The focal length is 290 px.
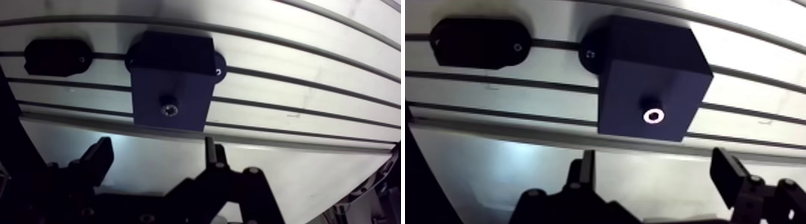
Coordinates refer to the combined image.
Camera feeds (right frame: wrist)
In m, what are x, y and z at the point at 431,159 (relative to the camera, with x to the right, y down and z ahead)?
(-0.259, 0.068, 0.366)

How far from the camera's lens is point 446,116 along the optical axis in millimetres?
324

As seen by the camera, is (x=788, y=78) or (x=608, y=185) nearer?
(x=788, y=78)

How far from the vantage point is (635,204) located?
447 mm

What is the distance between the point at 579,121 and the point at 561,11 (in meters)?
0.139

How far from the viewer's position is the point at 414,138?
13.09 inches

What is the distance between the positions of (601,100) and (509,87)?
4.94 inches

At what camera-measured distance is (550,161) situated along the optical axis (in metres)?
0.363

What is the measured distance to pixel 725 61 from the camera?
0.266m

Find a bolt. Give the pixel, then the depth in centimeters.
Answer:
(653,116), 21.5 centimeters

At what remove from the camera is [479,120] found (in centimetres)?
32.9

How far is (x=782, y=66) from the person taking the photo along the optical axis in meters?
0.264

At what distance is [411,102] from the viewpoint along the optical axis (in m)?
0.306

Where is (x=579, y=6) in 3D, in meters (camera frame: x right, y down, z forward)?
(-0.022, -0.090, 0.231)

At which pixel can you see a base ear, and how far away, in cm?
(590,53), 25.1 cm

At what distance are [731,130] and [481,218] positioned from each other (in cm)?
47.8

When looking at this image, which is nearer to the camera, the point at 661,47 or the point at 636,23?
the point at 661,47

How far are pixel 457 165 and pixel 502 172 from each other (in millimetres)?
71

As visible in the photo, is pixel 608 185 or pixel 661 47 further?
pixel 608 185

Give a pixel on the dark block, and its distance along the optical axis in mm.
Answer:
(652,76), 195 mm
